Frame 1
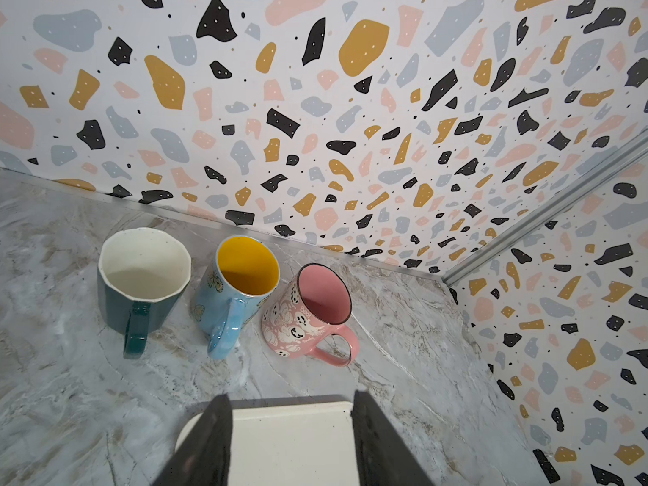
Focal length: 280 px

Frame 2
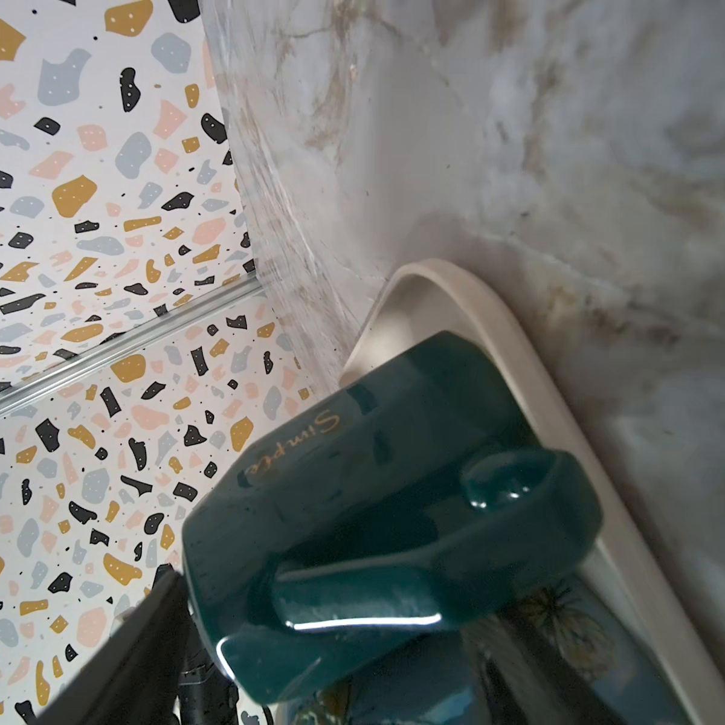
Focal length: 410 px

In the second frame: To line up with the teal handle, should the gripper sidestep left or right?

right

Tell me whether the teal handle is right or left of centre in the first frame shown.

left

